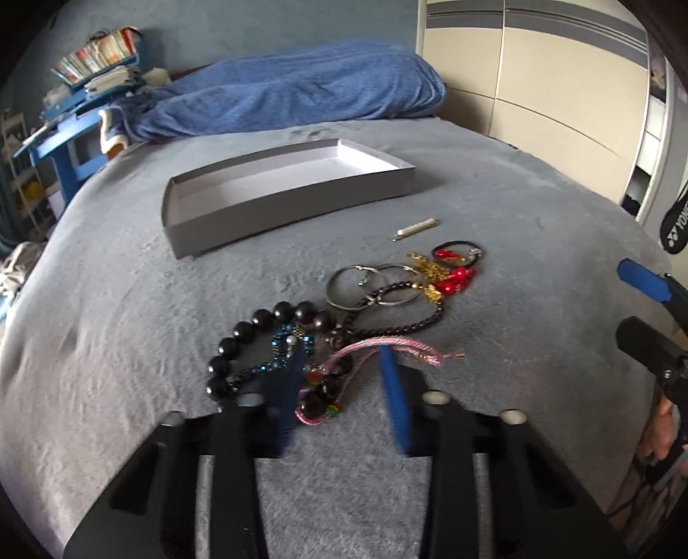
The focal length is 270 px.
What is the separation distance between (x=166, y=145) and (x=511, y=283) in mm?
1002

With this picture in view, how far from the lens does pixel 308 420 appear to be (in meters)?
0.119

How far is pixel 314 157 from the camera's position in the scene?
0.413 meters

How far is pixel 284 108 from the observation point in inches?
30.73

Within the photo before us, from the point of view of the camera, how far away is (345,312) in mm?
180

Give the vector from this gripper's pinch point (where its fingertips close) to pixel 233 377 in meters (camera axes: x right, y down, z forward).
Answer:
(-0.065, 0.020, 0.009)

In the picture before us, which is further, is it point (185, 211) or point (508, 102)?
point (508, 102)

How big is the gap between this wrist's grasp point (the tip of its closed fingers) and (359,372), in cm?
2.4

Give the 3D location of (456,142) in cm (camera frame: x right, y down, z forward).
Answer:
(31.3, -39.6, 62.1)

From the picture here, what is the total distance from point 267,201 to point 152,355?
0.165m

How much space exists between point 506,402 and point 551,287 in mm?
145

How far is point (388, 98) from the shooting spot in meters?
0.809

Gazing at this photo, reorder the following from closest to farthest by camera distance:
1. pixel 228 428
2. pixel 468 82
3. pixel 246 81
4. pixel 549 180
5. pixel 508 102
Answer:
pixel 228 428
pixel 549 180
pixel 246 81
pixel 508 102
pixel 468 82

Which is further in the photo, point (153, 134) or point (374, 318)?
point (153, 134)

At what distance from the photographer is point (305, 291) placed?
194mm

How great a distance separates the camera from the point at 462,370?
5.66 inches

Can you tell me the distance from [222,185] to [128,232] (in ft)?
0.517

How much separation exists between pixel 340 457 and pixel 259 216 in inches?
8.25

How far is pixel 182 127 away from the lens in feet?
2.254

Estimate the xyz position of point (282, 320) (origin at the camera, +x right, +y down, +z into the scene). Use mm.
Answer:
(-39, 23, 163)

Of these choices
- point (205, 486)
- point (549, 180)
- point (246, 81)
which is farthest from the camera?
point (246, 81)

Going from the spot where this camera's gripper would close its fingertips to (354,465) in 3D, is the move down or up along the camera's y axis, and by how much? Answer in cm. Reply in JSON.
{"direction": "down", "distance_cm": 5.2}

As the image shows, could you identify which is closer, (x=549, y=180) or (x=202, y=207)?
(x=202, y=207)

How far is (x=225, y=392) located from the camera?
125 mm

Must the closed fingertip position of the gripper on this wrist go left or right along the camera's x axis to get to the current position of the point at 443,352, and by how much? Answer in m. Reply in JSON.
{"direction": "right", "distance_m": 0.062}

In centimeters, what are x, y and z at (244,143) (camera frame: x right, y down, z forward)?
(-24.7, -34.5, 55.2)

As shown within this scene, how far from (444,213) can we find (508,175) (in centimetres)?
30.9
